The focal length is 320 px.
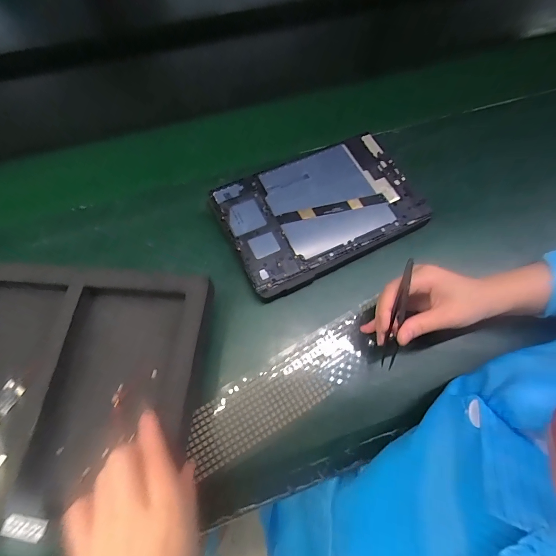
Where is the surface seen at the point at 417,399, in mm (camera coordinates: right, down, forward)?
(148, 129, 336)

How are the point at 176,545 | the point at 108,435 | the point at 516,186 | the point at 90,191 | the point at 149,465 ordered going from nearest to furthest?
the point at 176,545 → the point at 149,465 → the point at 108,435 → the point at 90,191 → the point at 516,186

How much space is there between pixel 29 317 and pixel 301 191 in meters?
0.330

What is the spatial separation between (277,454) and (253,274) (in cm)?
18.5

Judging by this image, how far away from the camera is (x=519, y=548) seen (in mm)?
134

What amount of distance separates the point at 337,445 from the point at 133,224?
0.350 m

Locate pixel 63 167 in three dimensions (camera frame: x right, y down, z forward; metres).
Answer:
(-0.296, -0.152, 0.435)

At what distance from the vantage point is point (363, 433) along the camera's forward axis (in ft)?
1.051

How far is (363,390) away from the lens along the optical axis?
33.4cm

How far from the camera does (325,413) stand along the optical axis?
324 mm

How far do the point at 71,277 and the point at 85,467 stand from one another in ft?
0.546

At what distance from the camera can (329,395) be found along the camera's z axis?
13.00 inches

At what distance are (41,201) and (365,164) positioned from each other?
16.98 inches

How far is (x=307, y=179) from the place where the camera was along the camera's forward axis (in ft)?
1.335

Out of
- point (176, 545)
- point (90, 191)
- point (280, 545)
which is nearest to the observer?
point (176, 545)

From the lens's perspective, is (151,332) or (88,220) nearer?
(151,332)

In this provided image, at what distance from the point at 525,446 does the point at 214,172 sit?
0.411 meters

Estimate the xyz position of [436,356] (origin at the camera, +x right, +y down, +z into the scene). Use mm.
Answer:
(176, 87, 351)

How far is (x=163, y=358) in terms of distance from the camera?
283 mm

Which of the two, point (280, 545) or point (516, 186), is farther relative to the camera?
point (516, 186)

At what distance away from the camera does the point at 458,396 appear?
0.267 meters

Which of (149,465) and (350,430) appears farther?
(350,430)

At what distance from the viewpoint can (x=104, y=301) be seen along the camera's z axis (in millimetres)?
304
